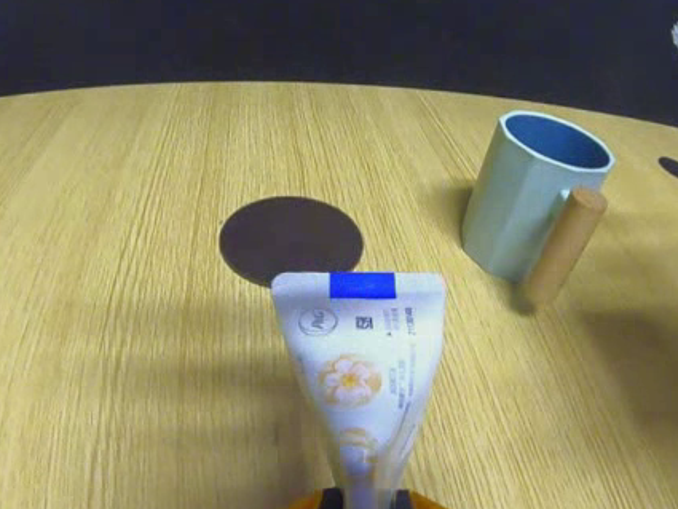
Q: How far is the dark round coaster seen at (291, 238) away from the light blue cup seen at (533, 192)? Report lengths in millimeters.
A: approx. 151 mm
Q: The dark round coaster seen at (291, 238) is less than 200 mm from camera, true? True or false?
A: false
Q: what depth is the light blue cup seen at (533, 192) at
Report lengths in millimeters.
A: approx. 274 mm
